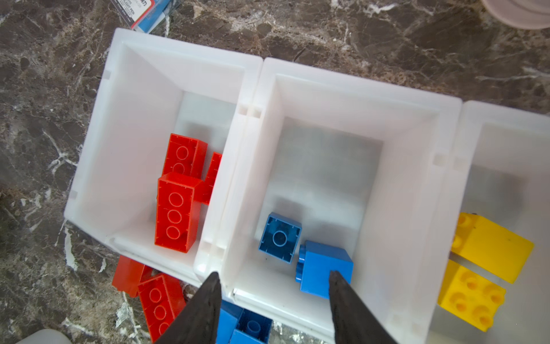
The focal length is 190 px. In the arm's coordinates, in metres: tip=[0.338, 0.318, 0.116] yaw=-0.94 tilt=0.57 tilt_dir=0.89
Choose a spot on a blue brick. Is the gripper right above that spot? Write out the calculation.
Blue brick: at (283, 230)
Spot straight below the gripper: (286, 239)
Error right in the image ≈ -0.002 m
Error up in the image ≈ 0.008 m
Image right, in the arm's axes = (cos(yaw), sin(yaw)) = (cos(-0.94), sin(-0.94)) = (0.590, -0.808)
Image up, in the arm's axes = (-sin(yaw), cos(yaw)) = (0.808, 0.590)
Move = error right · image right + error up · image up = -0.002 · (0.590, -0.808) + 0.008 · (0.808, 0.590) = (0.005, 0.006) m
Target = tip + move = (0.338, 0.318) + (0.005, 0.006) = (0.343, 0.324) m
Distance to move = √(0.005² + 0.006²) = 0.008 m
Lined up (within 0.02 m)? 0.008 < 0.02, so yes
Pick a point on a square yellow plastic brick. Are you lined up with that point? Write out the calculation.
Square yellow plastic brick: at (493, 247)
Spot straight below the gripper: (286, 239)
Error right in the image ≈ 0.154 m
Error up in the image ≈ 0.002 m
Image right, in the arm's axes = (cos(yaw), sin(yaw)) = (cos(-0.94), sin(-0.94)) = (0.590, -0.808)
Image up, in the arm's axes = (-sin(yaw), cos(yaw)) = (0.808, 0.590)
Move = error right · image right + error up · image up = 0.154 · (0.590, -0.808) + 0.002 · (0.808, 0.590) = (0.092, -0.123) m
Target = tip + move = (0.338, 0.318) + (0.092, -0.123) = (0.430, 0.195) m
Distance to move = √(0.092² + (-0.123)²) = 0.154 m
Lined up (within 0.02 m)? 0.154 ≥ 0.02, so no
